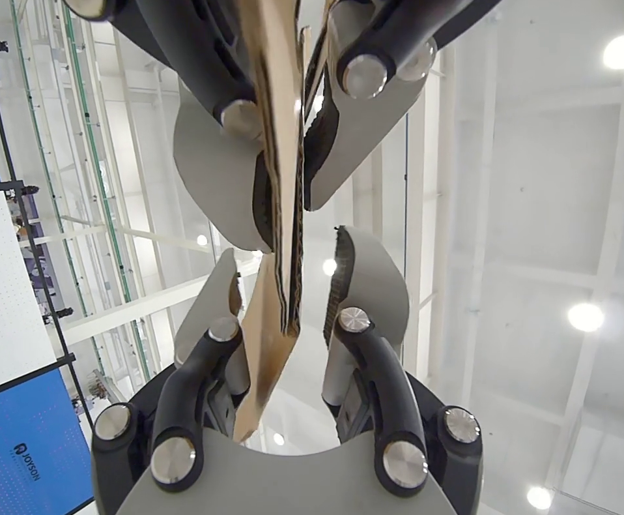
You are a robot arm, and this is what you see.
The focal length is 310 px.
deeper of point (70, 87) and point (17, 327) - point (70, 87)
point (8, 77) depth - 400 centimeters
point (196, 333) depth value - 9 centimeters
point (600, 72) range from camera - 238 centimeters
